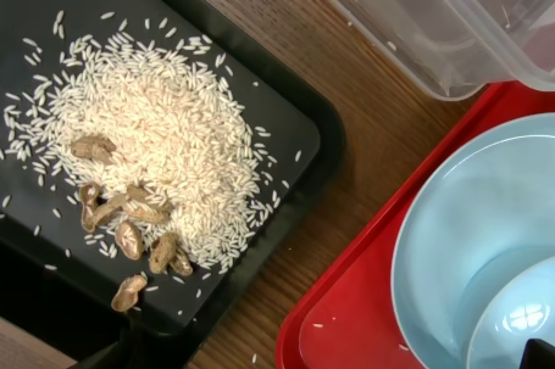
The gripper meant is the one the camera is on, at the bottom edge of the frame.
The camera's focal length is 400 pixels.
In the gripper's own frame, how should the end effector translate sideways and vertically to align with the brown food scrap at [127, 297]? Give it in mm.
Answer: Left: 125 mm, then down: 75 mm
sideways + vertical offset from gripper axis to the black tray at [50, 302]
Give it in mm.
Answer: Left: 160 mm, then down: 67 mm
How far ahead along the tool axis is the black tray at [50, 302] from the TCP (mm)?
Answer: Approximately 108 mm
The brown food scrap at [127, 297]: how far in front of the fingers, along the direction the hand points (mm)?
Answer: Approximately 122 mm
